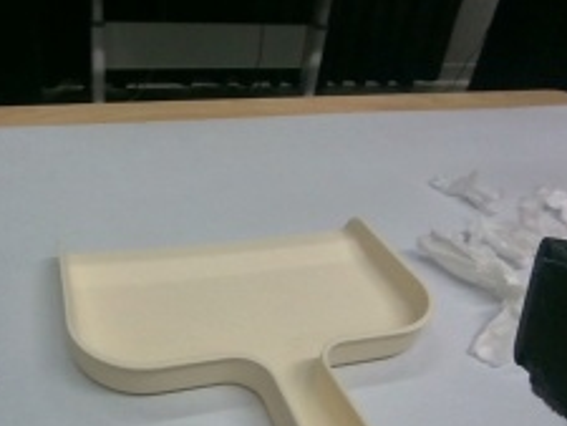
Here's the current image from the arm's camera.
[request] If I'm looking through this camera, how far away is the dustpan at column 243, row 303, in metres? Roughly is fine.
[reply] 0.27 m
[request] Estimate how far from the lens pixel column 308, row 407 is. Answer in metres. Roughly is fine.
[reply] 0.22 m
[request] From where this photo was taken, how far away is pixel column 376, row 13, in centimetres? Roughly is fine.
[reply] 234 cm
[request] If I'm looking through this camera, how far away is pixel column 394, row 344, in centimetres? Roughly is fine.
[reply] 26 cm
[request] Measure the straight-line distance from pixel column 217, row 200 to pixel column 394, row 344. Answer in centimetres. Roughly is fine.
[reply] 15 cm
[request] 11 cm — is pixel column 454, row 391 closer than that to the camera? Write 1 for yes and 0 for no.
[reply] 0
